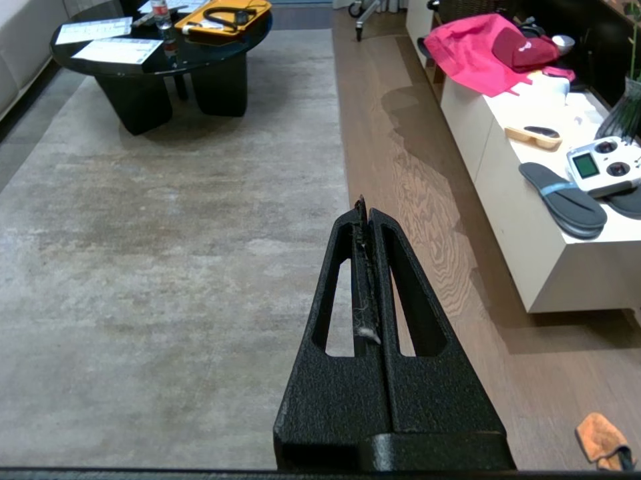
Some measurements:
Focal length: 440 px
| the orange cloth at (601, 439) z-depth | 41.0in |
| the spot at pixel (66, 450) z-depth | 43.0in |
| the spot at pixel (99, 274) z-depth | 58.6in |
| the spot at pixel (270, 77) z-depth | 96.4in |
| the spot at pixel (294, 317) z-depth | 53.1in |
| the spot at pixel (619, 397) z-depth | 45.1in |
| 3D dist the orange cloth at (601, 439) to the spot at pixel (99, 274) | 62.1in |
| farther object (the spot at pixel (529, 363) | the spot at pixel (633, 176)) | the spot at pixel (529, 363) |
